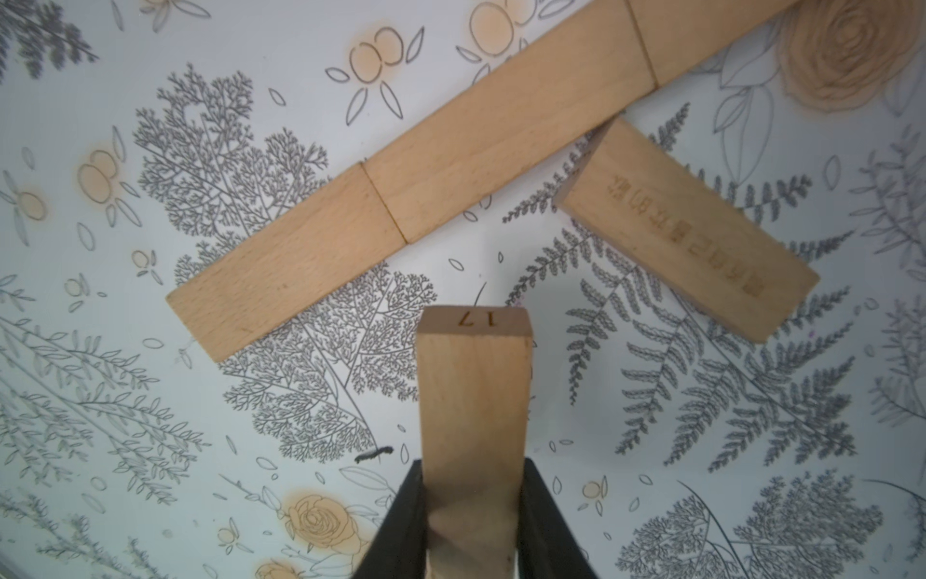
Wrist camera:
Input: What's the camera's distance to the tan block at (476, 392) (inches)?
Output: Estimated at 3 in.
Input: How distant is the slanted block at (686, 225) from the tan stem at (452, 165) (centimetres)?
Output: Just about 7 cm.
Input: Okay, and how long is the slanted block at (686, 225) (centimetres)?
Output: 8 cm.
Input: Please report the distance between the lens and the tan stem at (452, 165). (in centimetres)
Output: It's about 9 cm away.
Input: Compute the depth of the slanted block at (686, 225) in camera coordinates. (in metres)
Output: 0.09 m or so.
